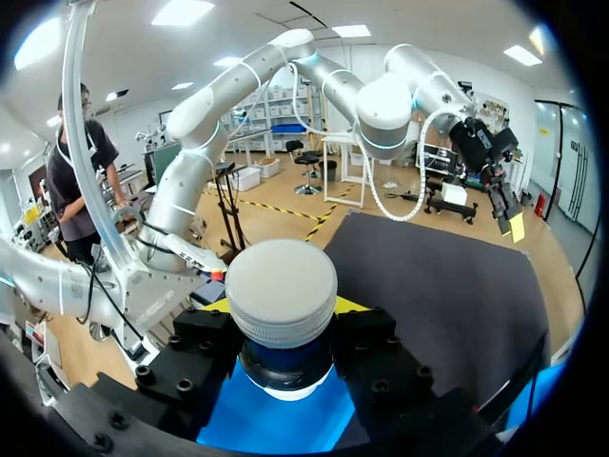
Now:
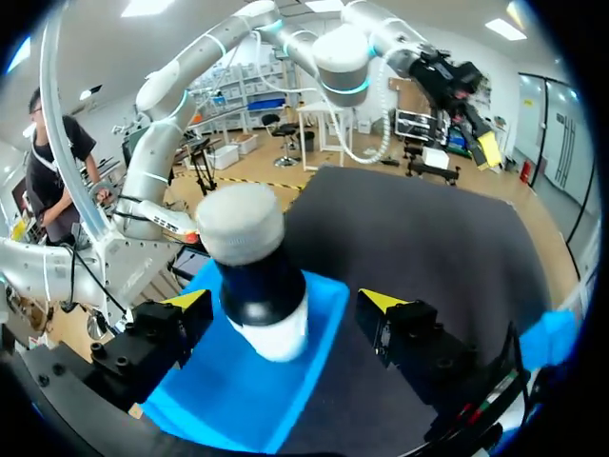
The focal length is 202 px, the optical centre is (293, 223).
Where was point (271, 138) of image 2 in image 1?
[294, 164]
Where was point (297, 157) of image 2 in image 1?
[318, 186]
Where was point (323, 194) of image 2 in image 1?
[350, 245]
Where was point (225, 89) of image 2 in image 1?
[250, 110]
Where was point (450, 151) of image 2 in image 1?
[468, 186]
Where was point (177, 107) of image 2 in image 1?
[209, 138]
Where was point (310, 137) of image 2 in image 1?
[332, 166]
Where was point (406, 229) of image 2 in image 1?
[426, 287]
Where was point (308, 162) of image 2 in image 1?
[329, 192]
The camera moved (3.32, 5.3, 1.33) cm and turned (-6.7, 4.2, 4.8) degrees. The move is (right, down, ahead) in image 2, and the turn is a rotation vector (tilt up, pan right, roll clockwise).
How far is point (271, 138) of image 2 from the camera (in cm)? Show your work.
In image 1: (294, 164)
Lens distortion: small
Corrected for the turn = (294, 164) rotated by (6.7, -4.2, -4.8) degrees = (273, 138)
Shift in x = 273 - 271 = 2 px, too small to triangulate
Depth ~ 340.8 cm
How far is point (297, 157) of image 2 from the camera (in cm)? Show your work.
In image 1: (318, 186)
Lens distortion: small
Corrected for the turn = (318, 186) rotated by (6.7, -4.2, -4.8) degrees = (299, 160)
Shift in y = 160 - 157 = 3 px, too small to triangulate
Depth ~ 254.6 cm
